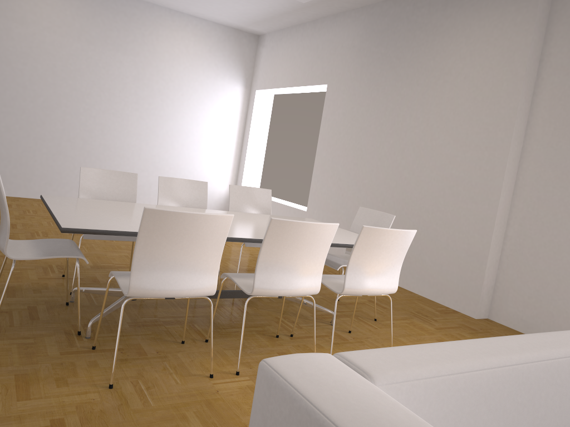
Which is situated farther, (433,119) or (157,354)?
(433,119)

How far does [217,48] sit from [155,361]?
7.29 m

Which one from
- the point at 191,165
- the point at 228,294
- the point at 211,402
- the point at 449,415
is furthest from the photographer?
the point at 191,165

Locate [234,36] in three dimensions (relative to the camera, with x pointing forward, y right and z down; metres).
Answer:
(9.19, -0.94, -3.11)

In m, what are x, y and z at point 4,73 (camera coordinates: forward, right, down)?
(7.43, -4.23, -1.96)

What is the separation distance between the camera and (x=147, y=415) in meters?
2.26

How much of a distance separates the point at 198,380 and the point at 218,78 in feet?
24.0

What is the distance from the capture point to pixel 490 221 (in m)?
4.82

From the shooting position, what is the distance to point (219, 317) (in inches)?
147

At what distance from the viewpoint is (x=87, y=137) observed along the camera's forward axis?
26.8 ft

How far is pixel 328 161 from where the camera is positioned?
7181 millimetres

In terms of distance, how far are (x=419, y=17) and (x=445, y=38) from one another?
0.56m

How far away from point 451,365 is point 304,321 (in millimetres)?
2898

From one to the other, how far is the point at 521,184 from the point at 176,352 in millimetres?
3614

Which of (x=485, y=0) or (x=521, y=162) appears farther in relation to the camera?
(x=485, y=0)

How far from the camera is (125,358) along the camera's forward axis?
2800 mm

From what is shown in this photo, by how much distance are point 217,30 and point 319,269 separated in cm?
710

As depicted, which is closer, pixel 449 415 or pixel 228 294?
pixel 449 415

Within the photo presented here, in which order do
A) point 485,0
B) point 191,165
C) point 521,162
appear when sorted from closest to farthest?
point 521,162
point 485,0
point 191,165

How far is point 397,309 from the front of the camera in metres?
4.76

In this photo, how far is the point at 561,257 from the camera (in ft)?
14.4

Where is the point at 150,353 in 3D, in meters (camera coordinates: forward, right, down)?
(2.92, -0.80, 0.89)

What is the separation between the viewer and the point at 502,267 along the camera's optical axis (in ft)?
16.0
